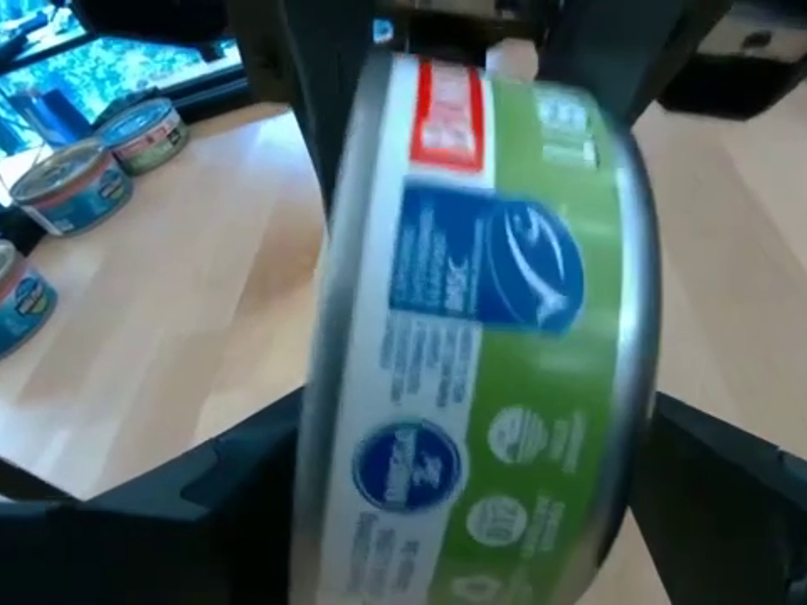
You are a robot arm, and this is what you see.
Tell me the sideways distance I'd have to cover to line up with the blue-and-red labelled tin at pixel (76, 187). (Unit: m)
Left: 0.290 metres
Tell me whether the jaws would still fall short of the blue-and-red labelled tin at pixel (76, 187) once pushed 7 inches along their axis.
Yes
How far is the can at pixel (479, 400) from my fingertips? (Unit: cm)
5.2 centimetres
